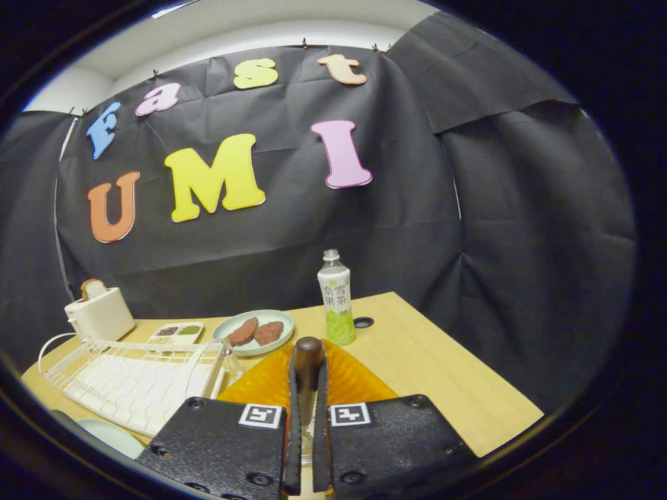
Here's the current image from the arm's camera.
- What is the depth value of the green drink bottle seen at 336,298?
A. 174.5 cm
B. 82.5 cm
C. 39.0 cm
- C.
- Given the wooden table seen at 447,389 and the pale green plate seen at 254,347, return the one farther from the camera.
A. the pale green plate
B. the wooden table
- A.
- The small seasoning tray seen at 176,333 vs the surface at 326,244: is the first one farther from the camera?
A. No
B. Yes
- A.
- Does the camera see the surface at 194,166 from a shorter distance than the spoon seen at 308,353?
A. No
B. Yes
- A.
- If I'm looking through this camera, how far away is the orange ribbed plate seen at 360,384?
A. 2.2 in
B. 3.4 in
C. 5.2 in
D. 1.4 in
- B.
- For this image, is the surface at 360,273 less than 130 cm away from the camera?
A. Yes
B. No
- A.
